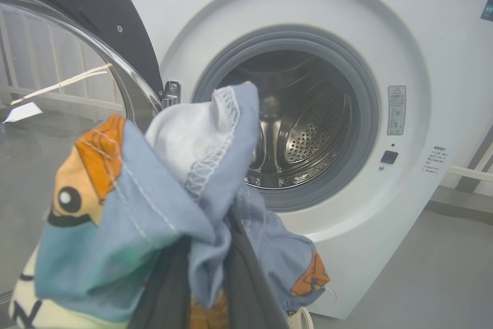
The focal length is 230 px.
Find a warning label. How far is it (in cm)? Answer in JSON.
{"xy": [397, 90], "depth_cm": 32.9}
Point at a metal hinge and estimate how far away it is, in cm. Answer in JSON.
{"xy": [170, 89], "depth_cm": 37.6}
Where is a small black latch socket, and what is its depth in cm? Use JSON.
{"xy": [389, 156], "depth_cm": 37.0}
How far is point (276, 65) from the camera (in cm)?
35.3
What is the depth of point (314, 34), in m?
0.318
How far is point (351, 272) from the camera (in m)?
0.463
